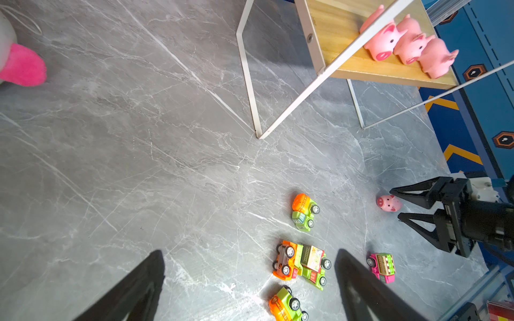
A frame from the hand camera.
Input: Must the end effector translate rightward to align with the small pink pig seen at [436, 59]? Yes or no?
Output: yes
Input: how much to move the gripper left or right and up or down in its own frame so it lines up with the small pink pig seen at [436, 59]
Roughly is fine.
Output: 24 cm right; 9 cm up.
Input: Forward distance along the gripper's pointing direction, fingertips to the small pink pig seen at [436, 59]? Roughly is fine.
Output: 20 cm forward.
